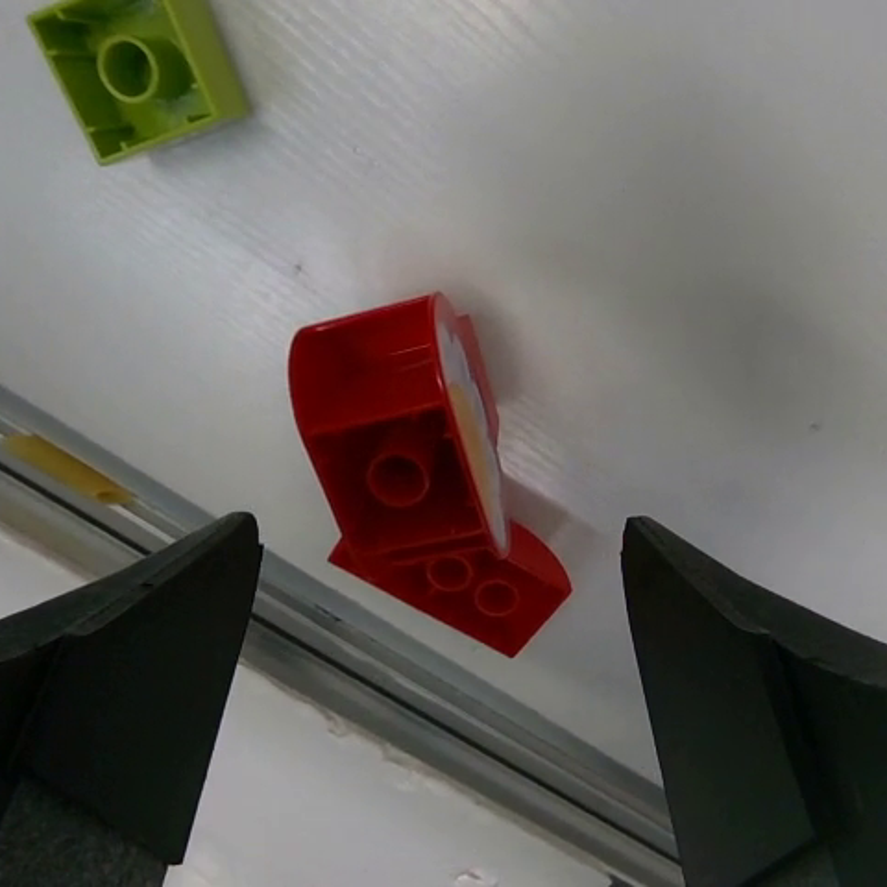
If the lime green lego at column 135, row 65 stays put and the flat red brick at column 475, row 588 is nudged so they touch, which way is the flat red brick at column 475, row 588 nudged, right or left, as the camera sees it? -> Left
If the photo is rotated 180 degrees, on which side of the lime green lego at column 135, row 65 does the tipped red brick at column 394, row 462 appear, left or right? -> Left
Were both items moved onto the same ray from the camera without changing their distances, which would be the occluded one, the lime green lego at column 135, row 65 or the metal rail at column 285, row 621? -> The metal rail
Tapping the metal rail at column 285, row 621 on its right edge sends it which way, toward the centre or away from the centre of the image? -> Away from the centre
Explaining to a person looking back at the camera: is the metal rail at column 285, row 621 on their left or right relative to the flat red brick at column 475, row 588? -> Right
